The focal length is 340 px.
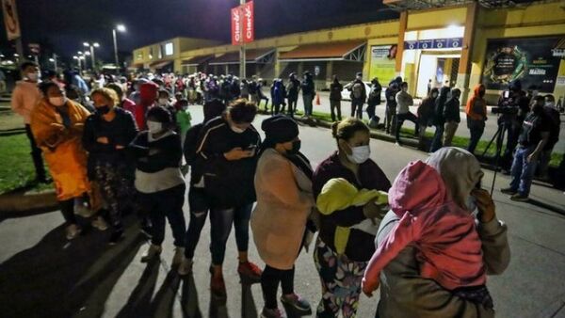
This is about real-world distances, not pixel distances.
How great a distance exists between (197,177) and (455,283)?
2415 mm

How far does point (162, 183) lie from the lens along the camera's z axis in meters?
3.48

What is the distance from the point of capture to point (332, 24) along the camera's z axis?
3506 cm

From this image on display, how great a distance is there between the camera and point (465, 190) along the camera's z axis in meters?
1.46

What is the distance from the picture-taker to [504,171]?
7.33 m

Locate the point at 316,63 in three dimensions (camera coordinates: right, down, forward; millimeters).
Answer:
(3529, -9813, 35031)

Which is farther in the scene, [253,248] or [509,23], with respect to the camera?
[509,23]

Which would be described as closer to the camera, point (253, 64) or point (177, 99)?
point (177, 99)

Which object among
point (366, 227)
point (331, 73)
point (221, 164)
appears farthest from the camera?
point (331, 73)

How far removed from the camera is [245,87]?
16.3m

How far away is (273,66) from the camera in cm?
4062

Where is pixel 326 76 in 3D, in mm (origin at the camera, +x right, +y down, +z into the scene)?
(4367, -8218, 34031)

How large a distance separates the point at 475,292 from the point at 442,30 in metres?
25.5

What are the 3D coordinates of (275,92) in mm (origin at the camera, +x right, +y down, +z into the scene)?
(-297, -2791, 14344)

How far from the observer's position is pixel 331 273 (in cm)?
227

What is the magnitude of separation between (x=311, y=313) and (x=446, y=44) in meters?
24.3

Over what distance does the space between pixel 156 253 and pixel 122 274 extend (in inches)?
16.6

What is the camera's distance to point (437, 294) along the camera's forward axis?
1.45 m

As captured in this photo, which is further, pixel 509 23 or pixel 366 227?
pixel 509 23

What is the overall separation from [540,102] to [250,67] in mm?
41977

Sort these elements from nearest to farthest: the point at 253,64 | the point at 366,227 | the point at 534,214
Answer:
the point at 366,227 → the point at 534,214 → the point at 253,64

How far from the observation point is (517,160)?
5.95 m

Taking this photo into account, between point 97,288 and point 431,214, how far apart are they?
10.3 ft
